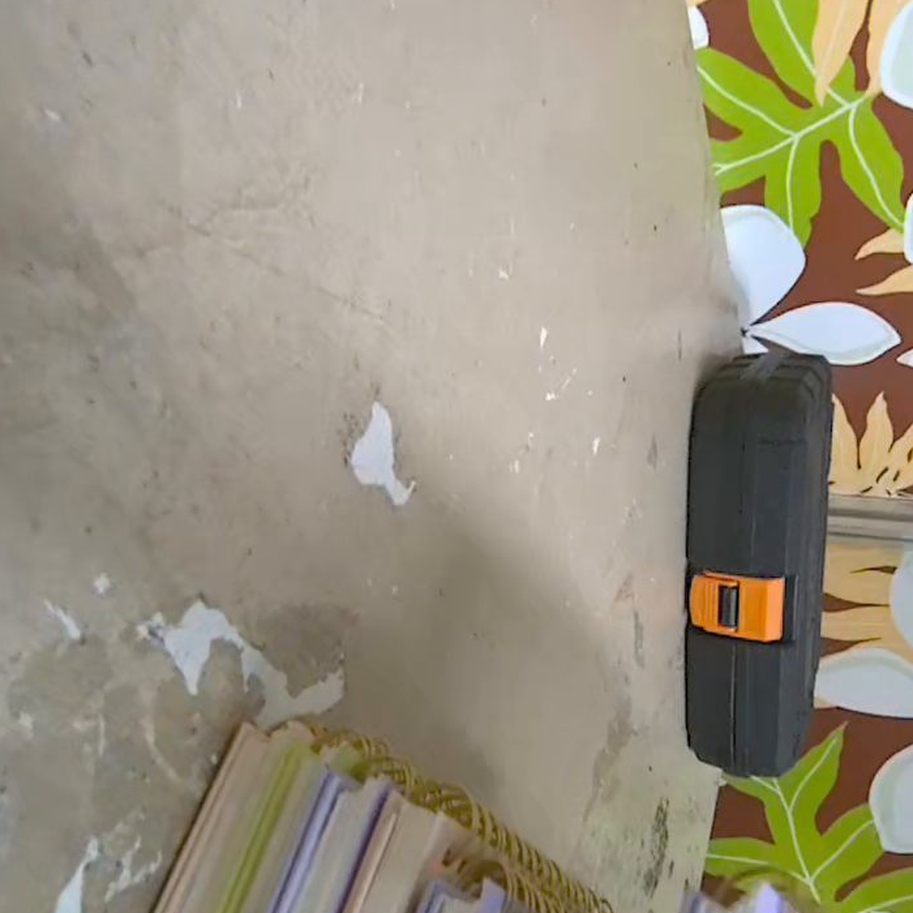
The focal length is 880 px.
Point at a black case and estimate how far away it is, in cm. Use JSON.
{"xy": [758, 472], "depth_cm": 50.2}
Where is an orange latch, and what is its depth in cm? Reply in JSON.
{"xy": [732, 603], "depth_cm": 52.5}
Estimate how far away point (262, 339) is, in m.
0.191
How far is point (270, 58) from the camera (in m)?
0.185
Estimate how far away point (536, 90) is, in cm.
29.9
